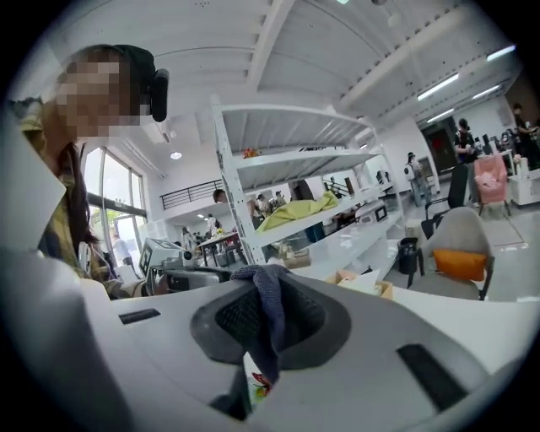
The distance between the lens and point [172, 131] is 159.5 inches.
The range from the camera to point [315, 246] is 51.1 inches.
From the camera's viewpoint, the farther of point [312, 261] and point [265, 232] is point [312, 261].
